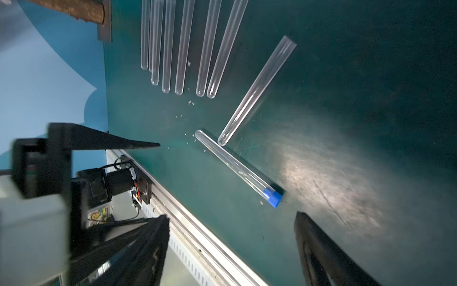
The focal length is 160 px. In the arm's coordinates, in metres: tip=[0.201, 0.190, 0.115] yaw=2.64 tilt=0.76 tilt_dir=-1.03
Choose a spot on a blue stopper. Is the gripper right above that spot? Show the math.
Blue stopper: pixel (275, 197)
Where the gripper would land: (291, 173)
Error right in the image ~ -0.018 m
Error up in the image ~ -0.030 m
Image right, in the arm's axes = (cos(yaw), sin(yaw)) = (cos(2.64), sin(2.64)) = (-0.877, 0.481)
Image up, in the arm's axes = (-sin(yaw), cos(yaw)) = (-0.481, -0.877)
Move = error right * image right + error up * image up = -0.018 * (-0.877, 0.481) + (-0.030) * (-0.481, -0.877) = (0.030, 0.018) m
New position = tip + move = (0.201, 0.190) + (0.030, 0.018) = (0.231, 0.208) m
Length of the move = sqrt(0.030**2 + 0.018**2) = 0.035 m
Lined up (within 0.02 m)? 0.035 >= 0.02, so no
